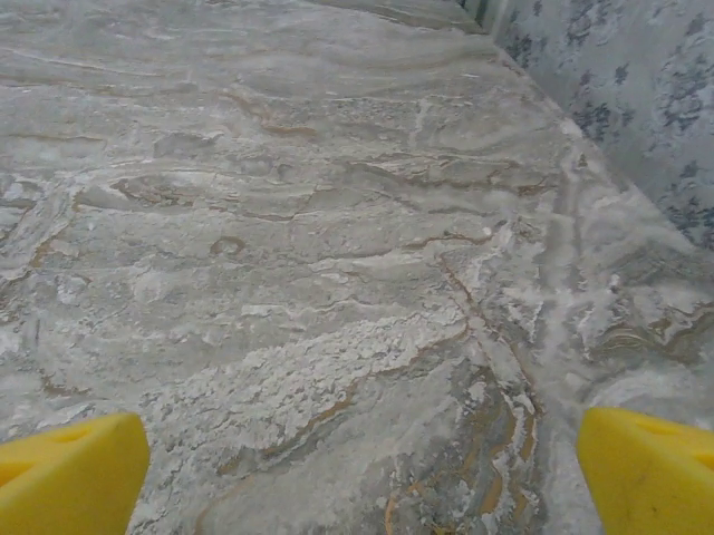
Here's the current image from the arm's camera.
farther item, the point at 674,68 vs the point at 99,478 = point at 674,68
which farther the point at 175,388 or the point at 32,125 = point at 32,125
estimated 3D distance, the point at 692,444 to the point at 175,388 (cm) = 14.4
